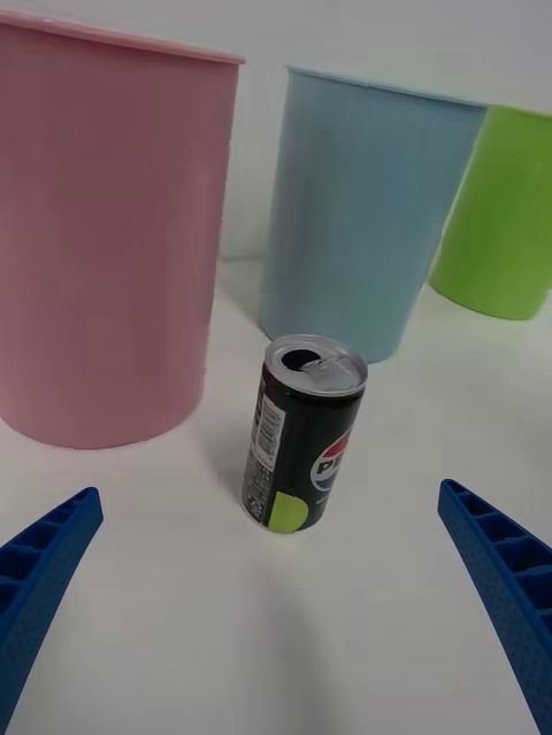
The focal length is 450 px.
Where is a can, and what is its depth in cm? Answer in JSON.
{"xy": [301, 433], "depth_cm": 21.5}
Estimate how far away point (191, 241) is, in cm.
24.7
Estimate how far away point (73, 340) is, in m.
0.245
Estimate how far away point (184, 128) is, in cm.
20.7
